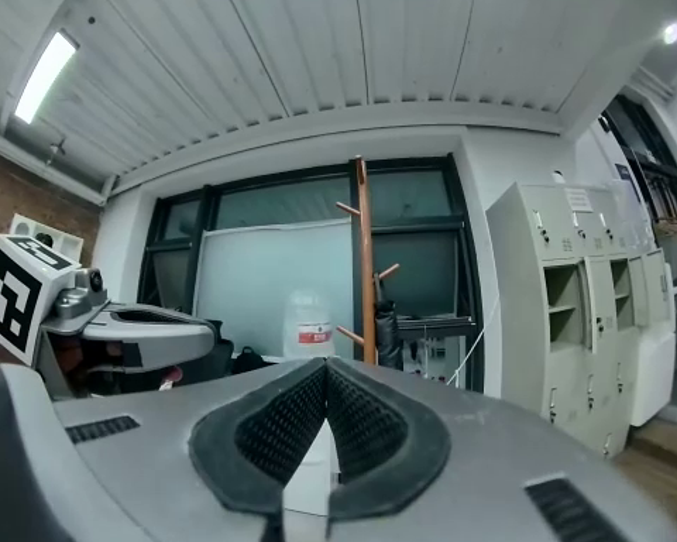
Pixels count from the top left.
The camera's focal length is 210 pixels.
Pixel column 267, row 318 — depth (cm)? Leave out the unit.
Answer: 182
Which one is less deep in the scene, pixel column 239, row 68 or pixel column 175, row 225?
Answer: pixel column 239, row 68
How far does pixel column 322, row 110 lie from the point of view of this shot (cm)? Leave out the unit.
Answer: 162
please estimate depth for pixel column 343, row 339
Give it in cm. Leave out the unit.
Answer: 170
Estimate how far from the lens pixel column 444, row 244 is. Give it in cm. Leave out the unit.
Answer: 174
Please report the distance between the lens and pixel column 227, row 328. Give it in cm. Leave out the unit.
Answer: 187
